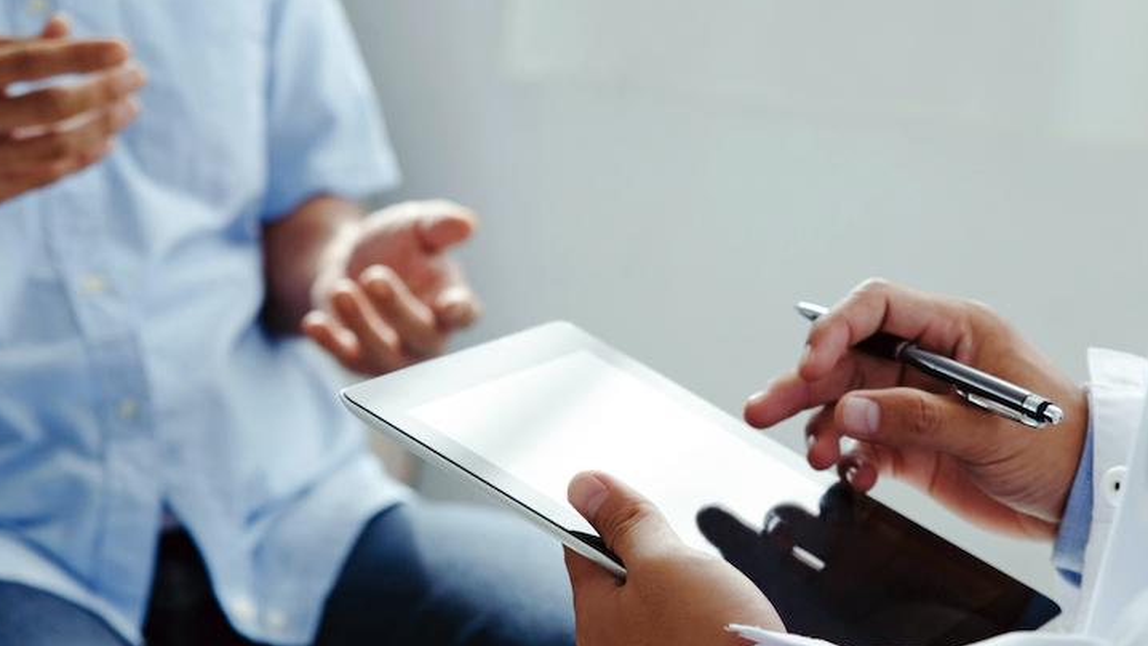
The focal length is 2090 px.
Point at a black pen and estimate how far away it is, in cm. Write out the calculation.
Position in the image: (960, 378)
Opposite edges: (797, 304), (1059, 422)
Apparent span = √((1059 − 797)² + (422 − 304)²) = 287 px
Actual span ≈ 12.6 cm
Distance = focal length × actual span / apparent span = 2090 × 12.6 / 287 = 91.8 cm
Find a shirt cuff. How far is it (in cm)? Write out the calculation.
Position in the image: (1076, 515)
Opposite edges: (1067, 579), (1092, 424)
Apparent span = √((1092 − 1067)² + (579 − 424)²) = 157 px
Actual span ≈ 7.3 cm
Distance = focal length × actual span / apparent span = 2090 × 7.3 / 157 = 97.2 cm
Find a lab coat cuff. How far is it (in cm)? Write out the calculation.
Position in the image: (1112, 448)
Opposite edges: (1080, 621), (1121, 352)
Apparent span = √((1121 − 1080)² + (621 − 352)²) = 272 px
Actual span ≈ 12.4 cm
Distance = focal length × actual span / apparent span = 2090 × 12.4 / 272 = 95.3 cm
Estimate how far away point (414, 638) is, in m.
1.095
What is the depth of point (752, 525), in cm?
91.4
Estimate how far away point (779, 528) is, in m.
0.915
